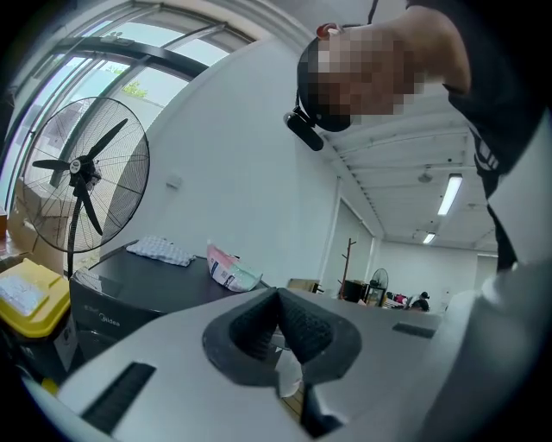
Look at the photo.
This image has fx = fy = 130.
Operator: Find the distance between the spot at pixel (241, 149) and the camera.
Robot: I'd say 44.0in.
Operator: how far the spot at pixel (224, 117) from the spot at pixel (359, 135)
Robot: The distance is about 70.5in.
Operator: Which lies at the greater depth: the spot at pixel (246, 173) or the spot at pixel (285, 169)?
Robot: The spot at pixel (285, 169), I'd say.
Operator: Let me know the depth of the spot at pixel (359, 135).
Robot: The spot at pixel (359, 135) sits about 59.2in away.
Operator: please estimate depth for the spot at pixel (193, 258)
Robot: It's 23.1in away.
